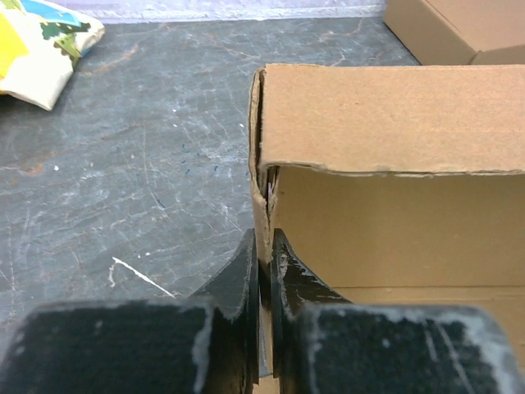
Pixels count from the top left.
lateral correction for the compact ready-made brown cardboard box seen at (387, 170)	right
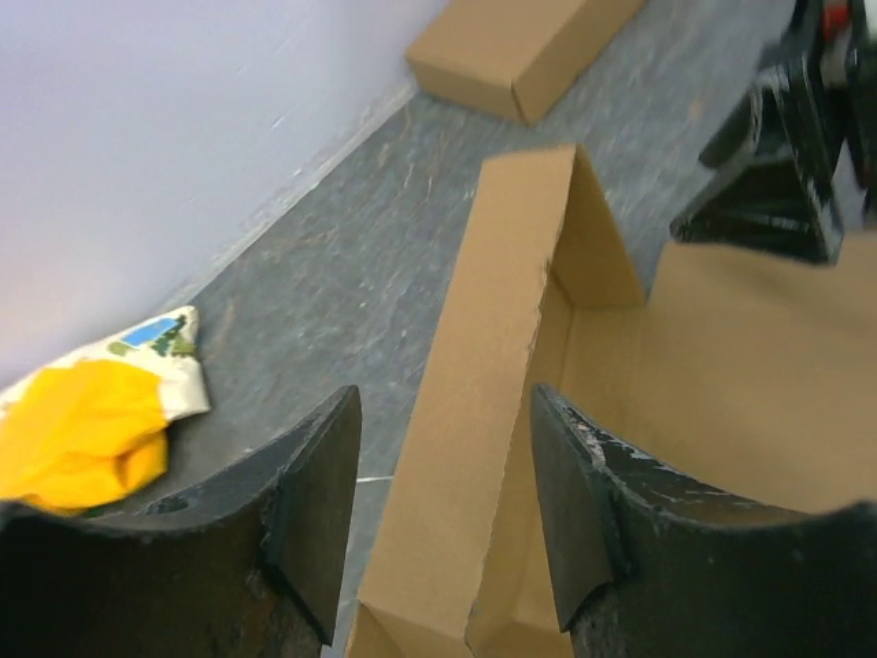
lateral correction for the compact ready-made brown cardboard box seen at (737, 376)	right
